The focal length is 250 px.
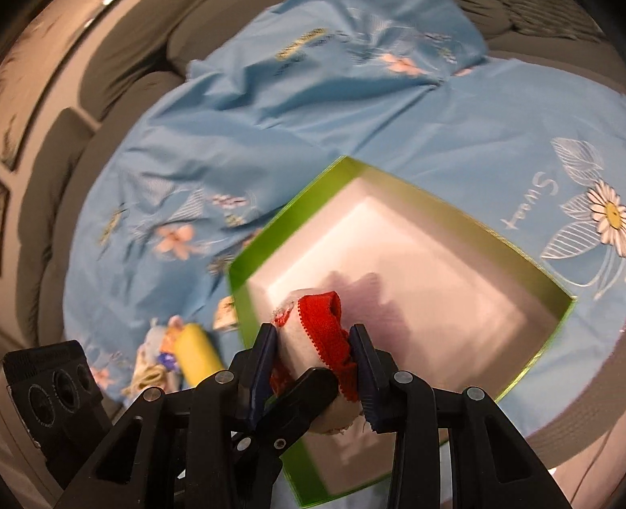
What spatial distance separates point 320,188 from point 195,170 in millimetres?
227

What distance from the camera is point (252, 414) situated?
63 millimetres

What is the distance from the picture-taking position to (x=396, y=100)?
0.394 m

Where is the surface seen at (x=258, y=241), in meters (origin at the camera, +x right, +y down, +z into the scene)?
(-0.066, -0.015, 0.295)

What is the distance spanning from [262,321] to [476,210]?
0.256m

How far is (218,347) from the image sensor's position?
0.355 m

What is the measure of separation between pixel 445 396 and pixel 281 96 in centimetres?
45.9

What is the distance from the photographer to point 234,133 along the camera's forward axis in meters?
0.380

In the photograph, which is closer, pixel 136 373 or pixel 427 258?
pixel 427 258

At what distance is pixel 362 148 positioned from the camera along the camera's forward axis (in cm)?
40.6

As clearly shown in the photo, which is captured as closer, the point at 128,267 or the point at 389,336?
the point at 389,336

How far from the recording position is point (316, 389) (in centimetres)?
8.8

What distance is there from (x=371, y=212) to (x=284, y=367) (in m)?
0.239

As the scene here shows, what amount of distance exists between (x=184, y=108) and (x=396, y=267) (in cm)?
44.3

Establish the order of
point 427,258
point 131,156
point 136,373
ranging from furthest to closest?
point 136,373, point 131,156, point 427,258

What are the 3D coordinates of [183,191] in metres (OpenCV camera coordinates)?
(-0.228, -0.113, 0.388)

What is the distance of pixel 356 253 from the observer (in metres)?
0.282

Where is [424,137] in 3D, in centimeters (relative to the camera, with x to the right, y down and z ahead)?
(16.4, -17.5, 31.5)

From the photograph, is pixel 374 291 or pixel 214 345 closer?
pixel 374 291

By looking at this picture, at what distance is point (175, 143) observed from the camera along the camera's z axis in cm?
34.4

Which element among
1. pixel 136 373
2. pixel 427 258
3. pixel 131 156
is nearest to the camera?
pixel 427 258

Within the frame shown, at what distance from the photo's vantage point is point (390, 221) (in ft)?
0.908

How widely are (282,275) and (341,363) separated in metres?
0.243
